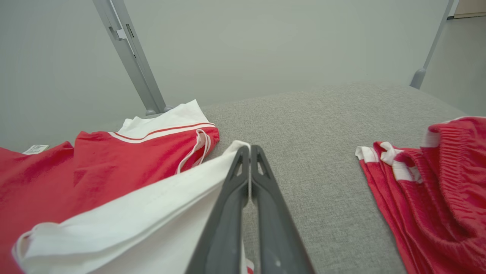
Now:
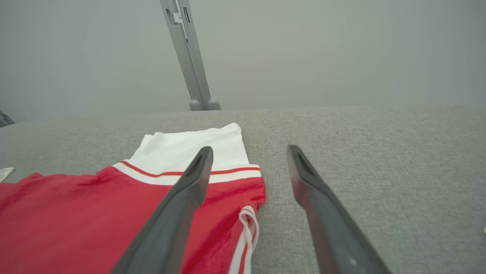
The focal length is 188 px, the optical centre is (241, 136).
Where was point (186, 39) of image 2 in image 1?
[134, 55]
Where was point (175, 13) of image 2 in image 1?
[119, 30]
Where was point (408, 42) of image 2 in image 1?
[324, 39]
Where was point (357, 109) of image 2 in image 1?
[282, 94]
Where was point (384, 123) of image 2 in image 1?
[299, 100]
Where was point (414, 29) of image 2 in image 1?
[326, 28]
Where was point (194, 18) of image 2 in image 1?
[137, 32]
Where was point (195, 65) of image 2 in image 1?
[146, 77]
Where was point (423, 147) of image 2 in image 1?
[323, 111]
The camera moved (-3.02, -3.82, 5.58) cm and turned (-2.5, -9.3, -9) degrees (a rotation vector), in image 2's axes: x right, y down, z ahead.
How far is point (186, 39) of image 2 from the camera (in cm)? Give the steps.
In image 1: (134, 55)
Lens distortion: small
Without the rotation = (134, 55) rotated by (2.5, 9.3, 9) degrees = (183, 38)
Parallax in x = 183 - 186 = -3 px, too small to triangulate
Depth by eye: about 53.1 cm
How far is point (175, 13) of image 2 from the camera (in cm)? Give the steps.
In image 1: (119, 30)
Lens distortion: small
Without the rotation = (119, 30) rotated by (2.5, 9.3, 9) degrees = (173, 13)
Parallax in x = 173 - 175 = -2 px, too small to triangulate
Depth by eye: about 48.9 cm
